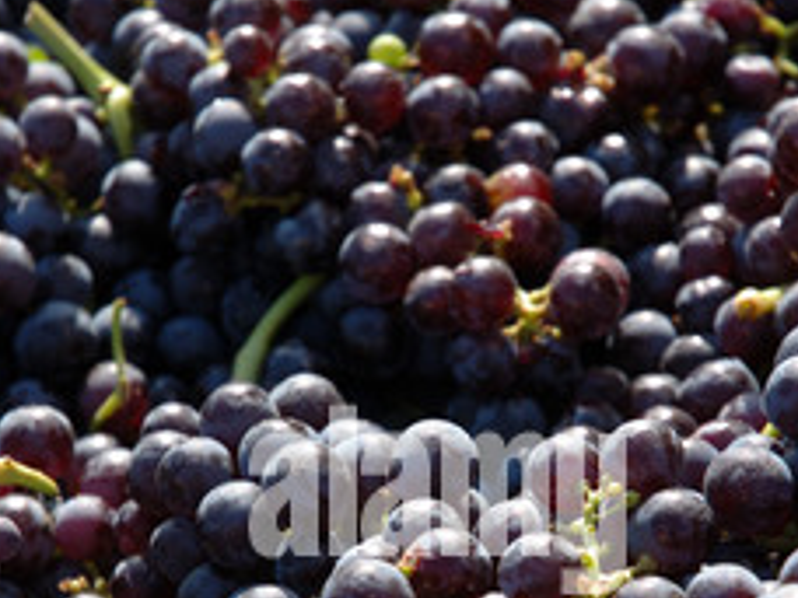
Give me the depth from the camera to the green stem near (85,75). 21 inches.
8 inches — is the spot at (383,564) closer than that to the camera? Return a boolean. False
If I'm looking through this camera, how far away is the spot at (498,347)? 19 inches.
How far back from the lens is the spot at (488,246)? 19 inches.
